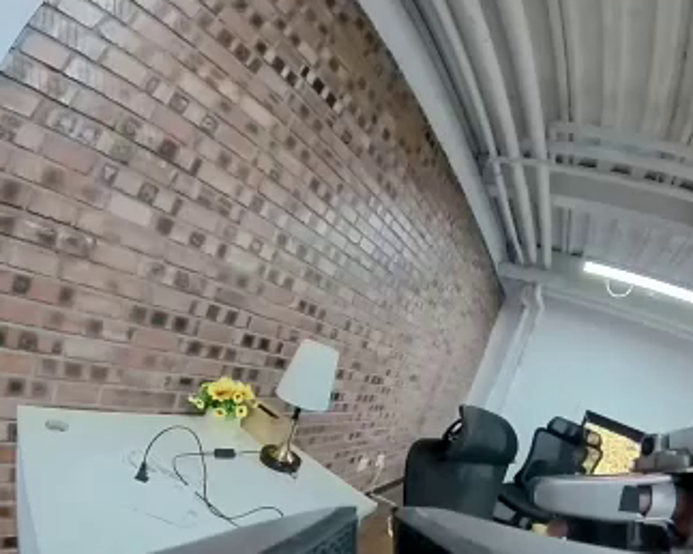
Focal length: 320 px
Question: Point to a lamp.
Answer: (307, 385)

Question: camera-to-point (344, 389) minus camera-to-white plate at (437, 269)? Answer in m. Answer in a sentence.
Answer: I can't answer that: there isn't a white plate in the photo.

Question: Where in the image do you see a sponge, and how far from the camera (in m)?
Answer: I'd need a view that shows the sponge, and this one doesn't.

Question: Is point (601, 415) in front of point (245, 65), as seen from the camera?
Answer: No

